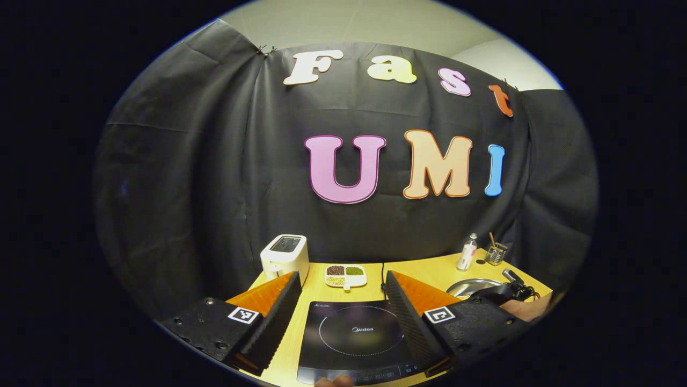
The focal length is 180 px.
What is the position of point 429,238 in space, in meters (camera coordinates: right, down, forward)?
(0.390, 0.221, 0.696)

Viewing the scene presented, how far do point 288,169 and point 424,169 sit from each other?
0.543 meters

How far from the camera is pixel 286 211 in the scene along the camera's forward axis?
0.691m

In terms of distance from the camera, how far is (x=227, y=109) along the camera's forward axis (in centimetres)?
52.0

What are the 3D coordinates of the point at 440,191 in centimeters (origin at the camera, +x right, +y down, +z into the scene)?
(40.2, -2.5, 63.7)

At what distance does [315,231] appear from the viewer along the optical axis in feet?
2.295

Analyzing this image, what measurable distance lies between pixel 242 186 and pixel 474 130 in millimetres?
1108

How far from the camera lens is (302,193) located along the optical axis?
2.222 feet

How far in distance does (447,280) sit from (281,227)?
74.6 cm

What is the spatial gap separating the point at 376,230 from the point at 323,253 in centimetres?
25.6

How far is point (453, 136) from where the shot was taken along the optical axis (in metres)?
0.591

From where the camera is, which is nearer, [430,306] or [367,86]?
[430,306]

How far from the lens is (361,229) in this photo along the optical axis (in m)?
0.687

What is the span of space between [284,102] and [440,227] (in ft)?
3.107

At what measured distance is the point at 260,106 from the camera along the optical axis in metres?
0.617

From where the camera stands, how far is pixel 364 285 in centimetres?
54.2

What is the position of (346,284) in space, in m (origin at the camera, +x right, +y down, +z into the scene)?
(0.009, 0.354, 0.537)

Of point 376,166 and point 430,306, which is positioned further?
point 376,166

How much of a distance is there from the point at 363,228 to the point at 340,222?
0.098 meters

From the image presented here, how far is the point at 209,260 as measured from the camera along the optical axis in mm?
511
